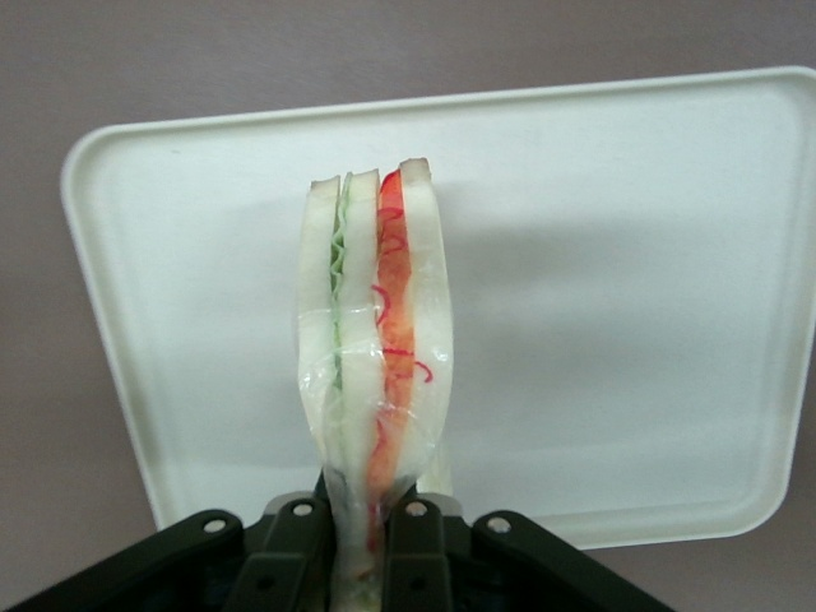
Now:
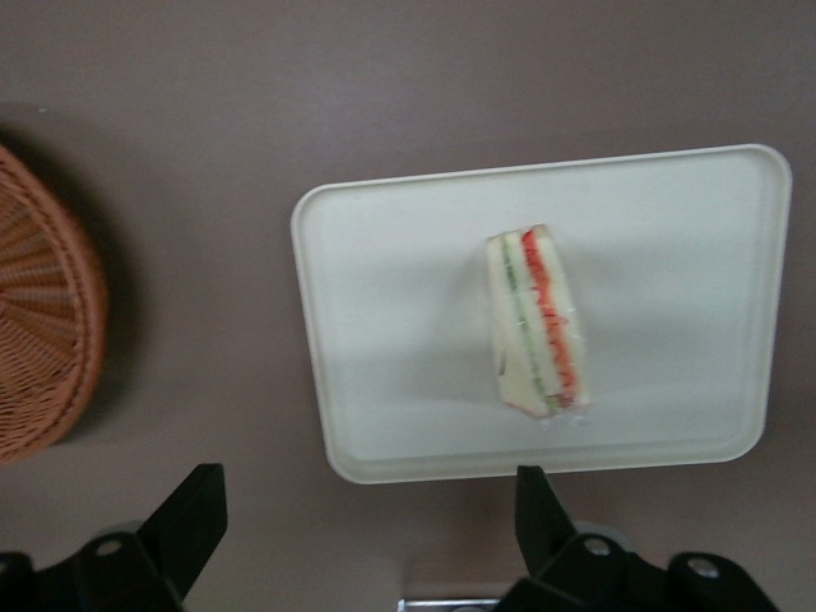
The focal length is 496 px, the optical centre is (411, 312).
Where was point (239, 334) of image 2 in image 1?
[5, 364]
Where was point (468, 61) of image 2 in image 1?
out of view
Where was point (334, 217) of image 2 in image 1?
[139, 179]
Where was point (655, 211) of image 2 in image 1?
[643, 174]
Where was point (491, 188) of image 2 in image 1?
[389, 134]
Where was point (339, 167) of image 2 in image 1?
[141, 96]
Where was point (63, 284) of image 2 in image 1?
out of view
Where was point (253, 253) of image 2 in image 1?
[12, 236]
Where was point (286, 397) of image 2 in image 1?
[93, 456]
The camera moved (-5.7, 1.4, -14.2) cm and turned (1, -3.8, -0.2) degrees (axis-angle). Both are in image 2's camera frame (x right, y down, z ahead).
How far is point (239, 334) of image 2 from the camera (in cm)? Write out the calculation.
Same point in image 1: (5, 364)
Lens distortion: small
With the camera's turn undone = (5, 364) rotated by (-1, 3.8, 0.2) degrees = (56, 369)
Disparity in x = 56 - 239 = -183 px
Pixels from centre = 56 - 411 = -355 px
Depth = (focal length * move right - pixels from centre * move ahead) / disparity = (496 * (-5.7) - (-355) * (-14.2)) / (-183) = (-2827.2 - 5041) / (-183) = -7868.2 / (-183) = 43.0 cm
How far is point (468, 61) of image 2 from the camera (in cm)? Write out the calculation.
Same point in image 1: out of view, so can't triangulate
Depth ~ 36.0 cm
